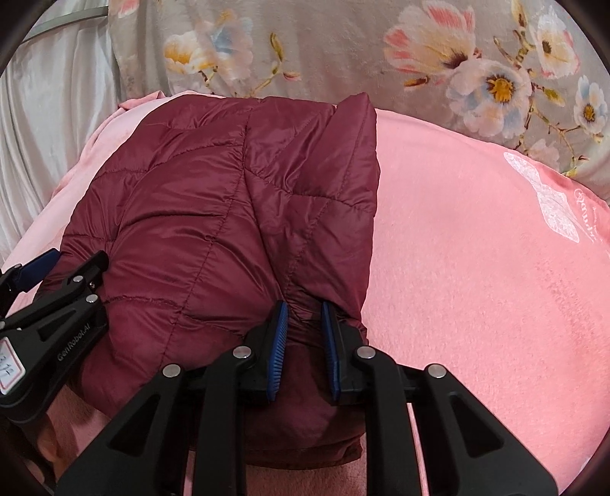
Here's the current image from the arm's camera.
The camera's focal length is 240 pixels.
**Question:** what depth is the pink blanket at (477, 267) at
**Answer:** roughly 16.7 cm

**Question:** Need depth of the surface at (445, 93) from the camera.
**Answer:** roughly 33.4 cm

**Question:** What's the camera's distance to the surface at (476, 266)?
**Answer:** roughly 16.7 cm

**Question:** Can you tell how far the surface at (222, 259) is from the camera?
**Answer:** roughly 11.0 cm

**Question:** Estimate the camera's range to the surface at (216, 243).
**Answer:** roughly 11.3 cm

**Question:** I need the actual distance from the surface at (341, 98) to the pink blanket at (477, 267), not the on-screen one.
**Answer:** roughly 43.2 cm

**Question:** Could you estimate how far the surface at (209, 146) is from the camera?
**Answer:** roughly 14.5 cm

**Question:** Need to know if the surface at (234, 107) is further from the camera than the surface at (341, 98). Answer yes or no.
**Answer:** no

